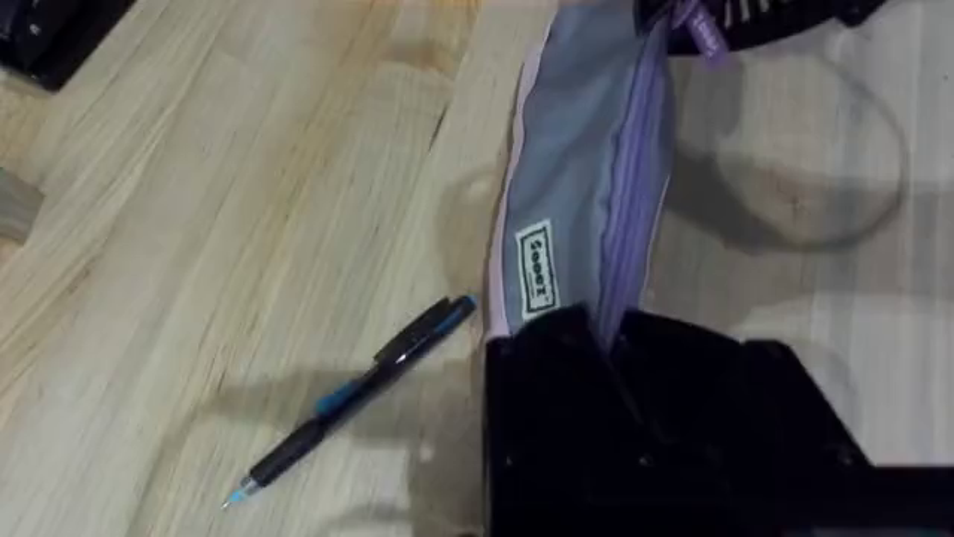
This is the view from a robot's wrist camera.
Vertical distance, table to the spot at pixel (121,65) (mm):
0
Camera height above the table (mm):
272
